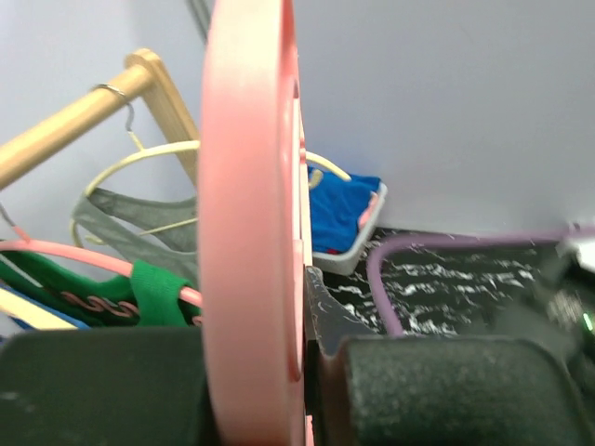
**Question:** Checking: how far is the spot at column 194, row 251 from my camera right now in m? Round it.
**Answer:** 0.52 metres from the camera.

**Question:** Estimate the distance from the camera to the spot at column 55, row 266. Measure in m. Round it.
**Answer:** It's roughly 0.36 metres from the lens.

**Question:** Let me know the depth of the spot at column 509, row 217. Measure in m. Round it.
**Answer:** 0.82 metres.

